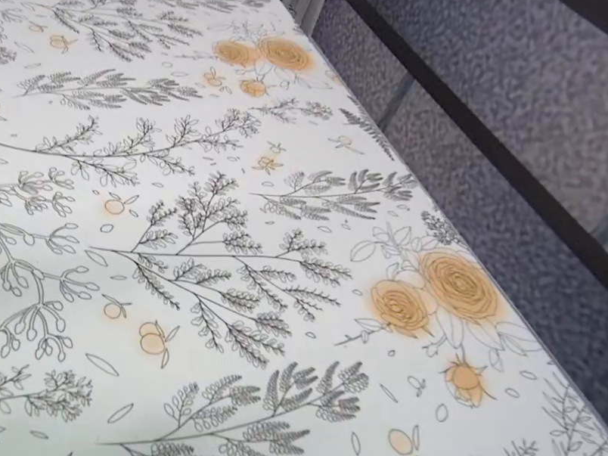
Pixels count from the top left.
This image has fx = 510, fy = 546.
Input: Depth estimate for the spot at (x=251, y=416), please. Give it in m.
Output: 0.189
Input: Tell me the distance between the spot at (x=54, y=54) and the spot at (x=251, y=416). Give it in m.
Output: 0.229
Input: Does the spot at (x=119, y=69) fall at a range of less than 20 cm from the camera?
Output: no
